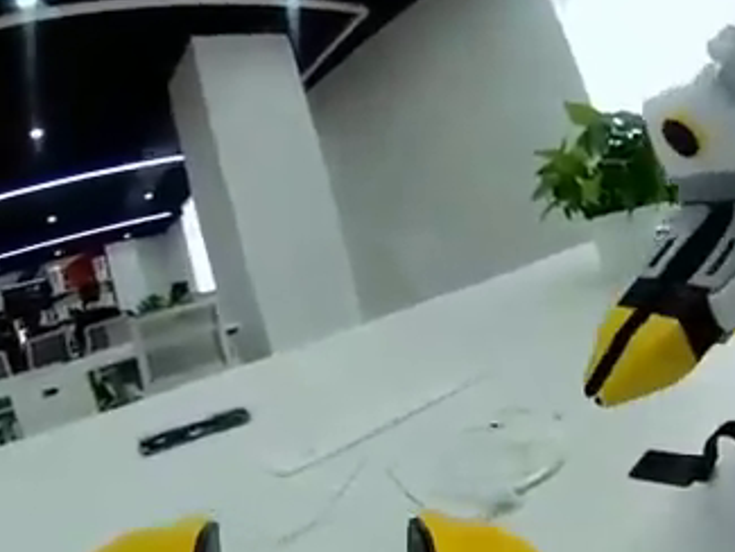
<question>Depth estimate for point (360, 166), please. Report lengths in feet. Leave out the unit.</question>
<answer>12.3</answer>
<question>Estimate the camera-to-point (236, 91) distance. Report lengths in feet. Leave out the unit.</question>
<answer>9.0</answer>
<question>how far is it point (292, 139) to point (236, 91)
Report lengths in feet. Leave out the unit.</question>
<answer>1.6</answer>
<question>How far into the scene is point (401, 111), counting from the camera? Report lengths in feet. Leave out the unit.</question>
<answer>10.7</answer>
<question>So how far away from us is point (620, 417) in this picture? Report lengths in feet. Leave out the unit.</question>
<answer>1.1</answer>
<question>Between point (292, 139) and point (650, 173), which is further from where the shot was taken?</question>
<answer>point (292, 139)</answer>
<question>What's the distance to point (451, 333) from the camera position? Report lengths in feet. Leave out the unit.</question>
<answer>2.6</answer>
